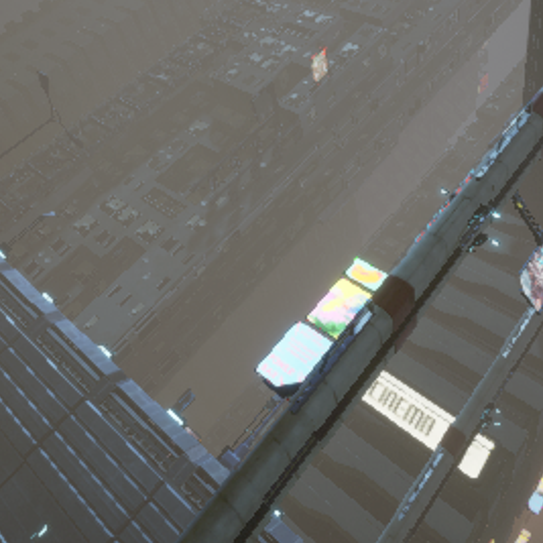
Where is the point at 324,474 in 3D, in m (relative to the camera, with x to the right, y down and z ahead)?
(3.05, 11.50, 42.87)

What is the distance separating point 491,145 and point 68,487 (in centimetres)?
3739

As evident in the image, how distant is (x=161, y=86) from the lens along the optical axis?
6739 cm

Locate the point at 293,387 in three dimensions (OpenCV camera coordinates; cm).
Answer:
(55, 284, 1842)

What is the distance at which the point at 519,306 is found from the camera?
4554 centimetres

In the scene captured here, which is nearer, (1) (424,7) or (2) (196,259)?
(2) (196,259)

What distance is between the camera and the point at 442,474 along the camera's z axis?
31631 mm

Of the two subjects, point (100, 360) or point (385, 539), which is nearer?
point (385, 539)

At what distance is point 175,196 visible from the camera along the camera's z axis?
198 ft

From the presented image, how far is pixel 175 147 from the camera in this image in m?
64.5

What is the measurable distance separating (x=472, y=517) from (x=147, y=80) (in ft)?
167

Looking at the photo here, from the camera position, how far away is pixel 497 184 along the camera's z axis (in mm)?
20432

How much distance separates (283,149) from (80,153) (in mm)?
19906

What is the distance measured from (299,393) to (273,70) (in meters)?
52.2

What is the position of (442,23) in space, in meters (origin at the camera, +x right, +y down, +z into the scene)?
(18.85, -27.37, 68.09)

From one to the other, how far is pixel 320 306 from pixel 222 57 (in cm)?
5581

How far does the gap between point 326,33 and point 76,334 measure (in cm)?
4444

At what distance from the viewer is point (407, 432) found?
41363 millimetres

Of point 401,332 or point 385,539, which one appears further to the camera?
point 385,539

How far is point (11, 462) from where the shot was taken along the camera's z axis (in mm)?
32662

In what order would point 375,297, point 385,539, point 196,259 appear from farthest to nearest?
point 196,259 > point 385,539 > point 375,297

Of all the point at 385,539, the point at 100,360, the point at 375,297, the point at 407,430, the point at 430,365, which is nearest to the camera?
the point at 375,297

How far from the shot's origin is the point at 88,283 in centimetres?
5831
